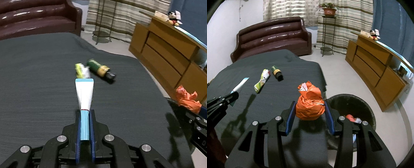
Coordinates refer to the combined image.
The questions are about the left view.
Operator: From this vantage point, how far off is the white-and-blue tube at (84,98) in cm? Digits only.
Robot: 12.6
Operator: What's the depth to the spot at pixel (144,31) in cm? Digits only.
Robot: 132.3
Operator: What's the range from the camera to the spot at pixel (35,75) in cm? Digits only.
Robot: 20.8
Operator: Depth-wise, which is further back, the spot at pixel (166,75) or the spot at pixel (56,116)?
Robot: spot at pixel (166,75)
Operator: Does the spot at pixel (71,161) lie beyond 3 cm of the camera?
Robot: yes
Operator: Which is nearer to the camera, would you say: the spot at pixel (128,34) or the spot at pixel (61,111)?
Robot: spot at pixel (61,111)
